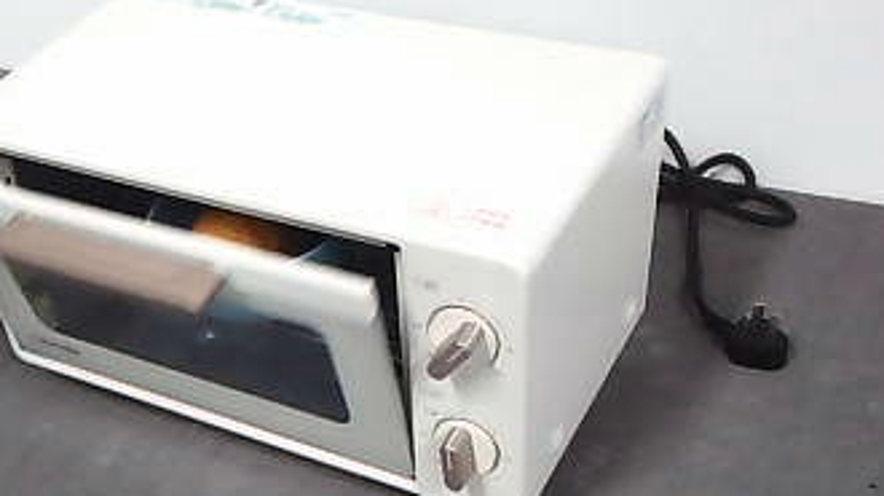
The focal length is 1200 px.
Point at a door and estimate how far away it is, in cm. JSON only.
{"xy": [159, 274], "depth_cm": 62.3}
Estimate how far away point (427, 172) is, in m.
0.597
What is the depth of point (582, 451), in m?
0.727
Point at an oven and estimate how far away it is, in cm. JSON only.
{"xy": [494, 113], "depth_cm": 63.2}
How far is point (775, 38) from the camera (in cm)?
83.7
